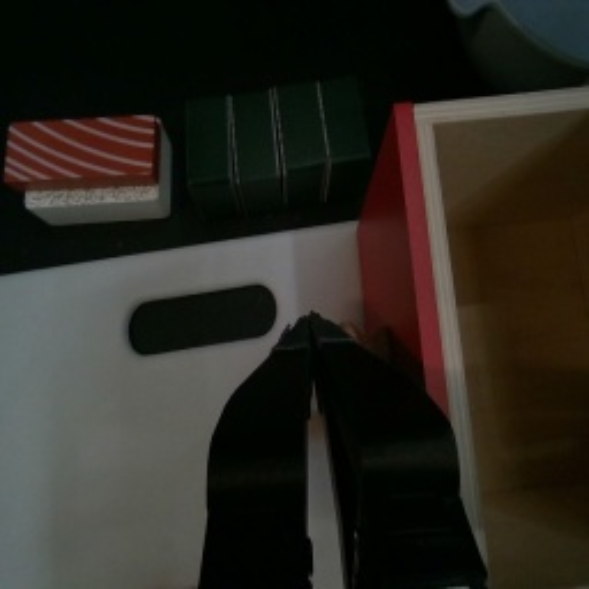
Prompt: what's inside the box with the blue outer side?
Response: the box's outer side is red, not blue, and it looks empty from here

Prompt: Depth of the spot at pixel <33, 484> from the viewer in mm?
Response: About 185 mm.

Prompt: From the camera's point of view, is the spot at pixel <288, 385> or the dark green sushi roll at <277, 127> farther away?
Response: The dark green sushi roll at <277, 127>, I'd say.

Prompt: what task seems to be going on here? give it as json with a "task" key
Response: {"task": "manipulating toy food pieces around a white board and a wooden box, maybe picking something up beside the box"}

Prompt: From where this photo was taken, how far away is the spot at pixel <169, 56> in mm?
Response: It's 219 mm away.

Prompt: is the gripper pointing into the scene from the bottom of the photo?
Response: yes, it comes up from the bottom

